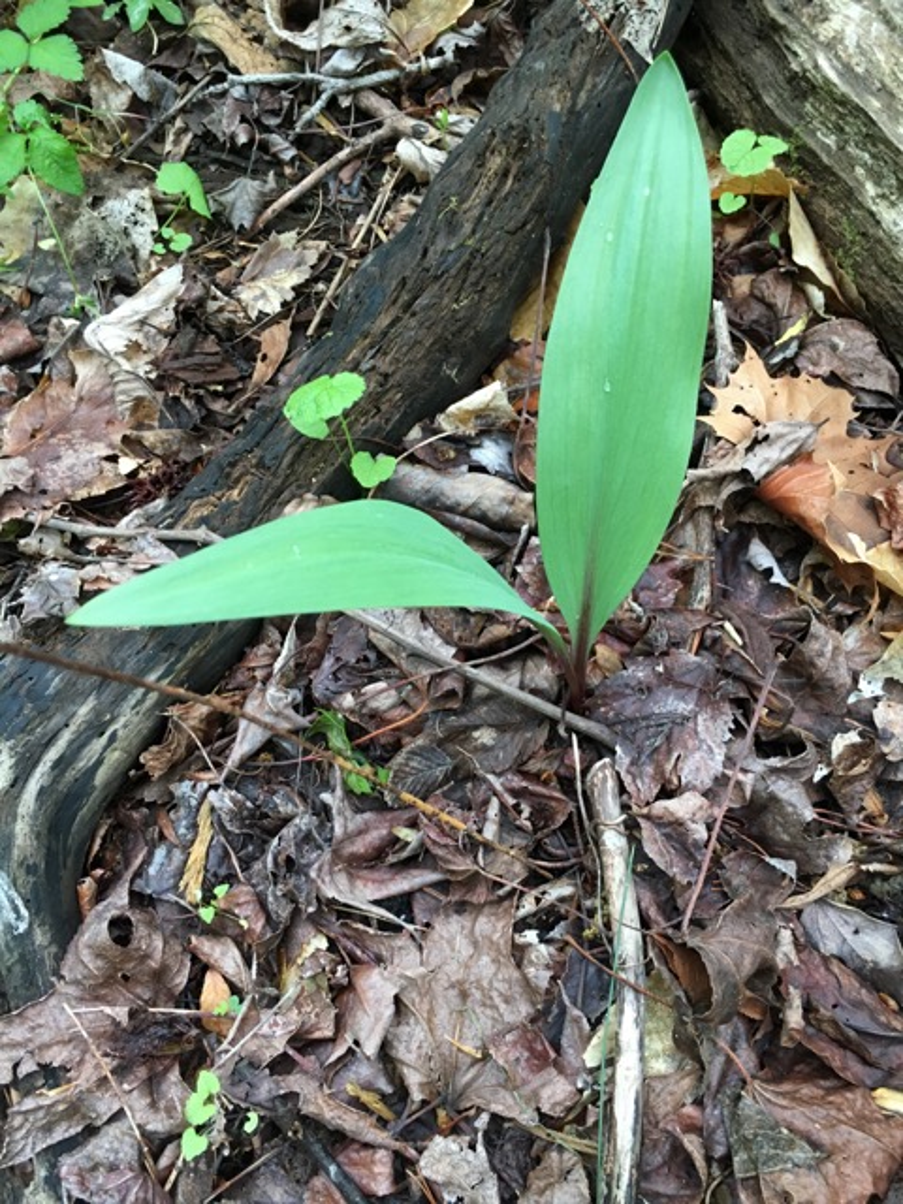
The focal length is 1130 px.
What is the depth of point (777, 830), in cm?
38.6
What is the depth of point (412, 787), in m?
0.41
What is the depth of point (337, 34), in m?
0.58
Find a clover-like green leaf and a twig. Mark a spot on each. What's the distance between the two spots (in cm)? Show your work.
Clover-like green leaf: pixel (322, 401), depth ≈ 42.7 cm
Twig: pixel (491, 683), depth ≈ 40.7 cm
Offset in the image plane ≈ 12.3 cm
Depth offset = 42.7 - 40.7 = 2.0 cm
Straight-line distance = √(offset in the image plane² + depth offset²) = √(12.3² + 2.0²) = 12.5 cm
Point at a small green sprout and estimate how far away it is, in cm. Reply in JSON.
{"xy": [576, 433], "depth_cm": 35.2}
